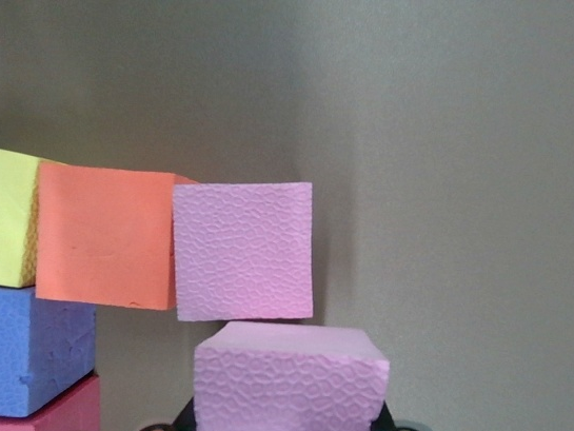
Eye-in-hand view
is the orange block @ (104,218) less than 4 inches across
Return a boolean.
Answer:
true
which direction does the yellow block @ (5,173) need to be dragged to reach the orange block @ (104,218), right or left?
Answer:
right
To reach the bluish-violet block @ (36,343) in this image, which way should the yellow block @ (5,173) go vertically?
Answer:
down
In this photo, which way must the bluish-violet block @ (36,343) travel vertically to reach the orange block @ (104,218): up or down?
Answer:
up
